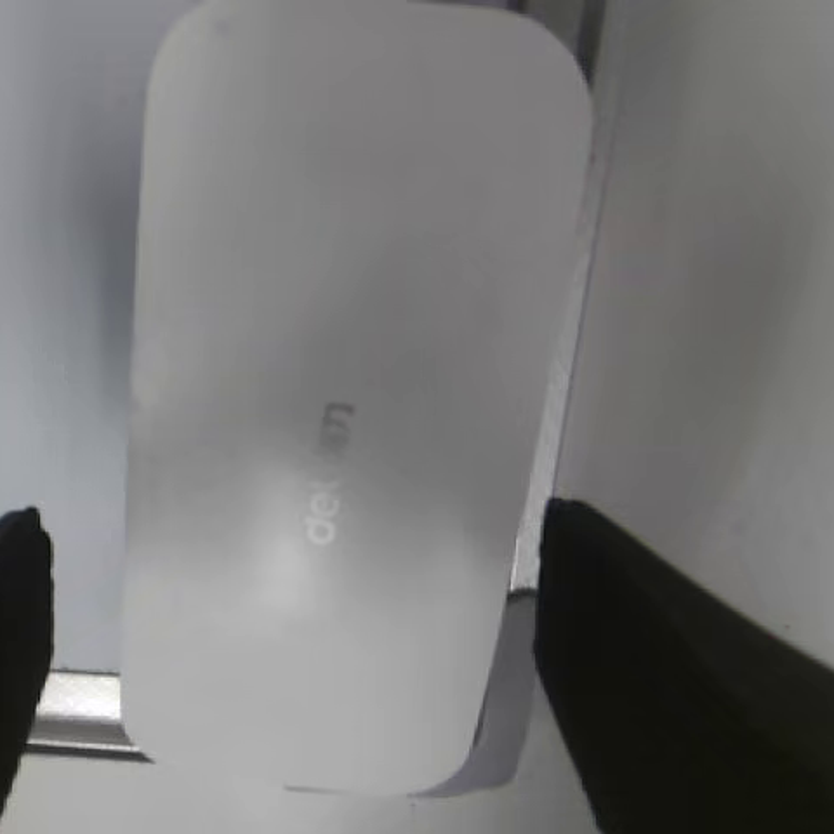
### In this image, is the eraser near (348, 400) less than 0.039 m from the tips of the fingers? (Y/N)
Y

